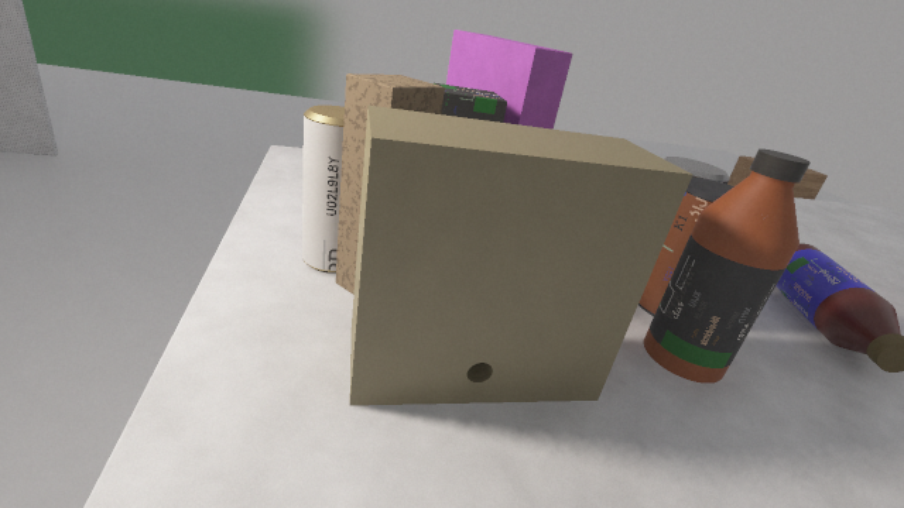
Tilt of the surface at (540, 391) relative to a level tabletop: 90°
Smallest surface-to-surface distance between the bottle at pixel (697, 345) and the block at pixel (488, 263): 70 millimetres
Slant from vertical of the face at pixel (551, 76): 0°
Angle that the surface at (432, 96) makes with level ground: 90°
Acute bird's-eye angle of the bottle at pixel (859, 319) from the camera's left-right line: 81°
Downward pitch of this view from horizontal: 27°
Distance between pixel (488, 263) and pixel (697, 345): 196 millimetres
